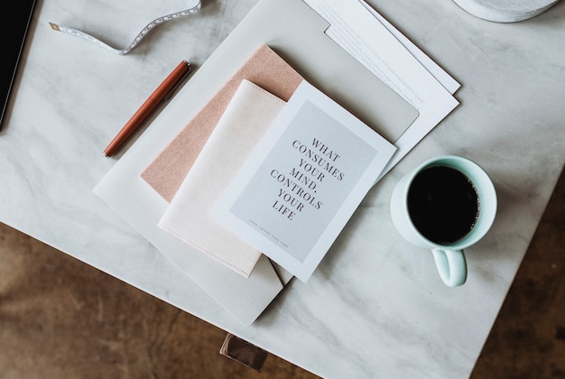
[INFO] the white quote card at x=303, y=180–the coffee mug at x=445, y=211 distance: 0.15 m
[INFO] the copper pen at x=149, y=106 distance from viewpoint: 0.76 m
[INFO] the coffee mug at x=445, y=211 depth (from camera): 0.71 m
[INFO] the light blue coffee mug at x=455, y=249 distance from lens: 0.68 m
[INFO] camera range to the white quote card at x=303, y=180: 0.75 m
[INFO] the black coffee at x=443, y=204 depth: 0.71 m
[INFO] the black coffee at x=443, y=204 ↔ the light blue coffee mug at x=455, y=249 distance: 0.05 m
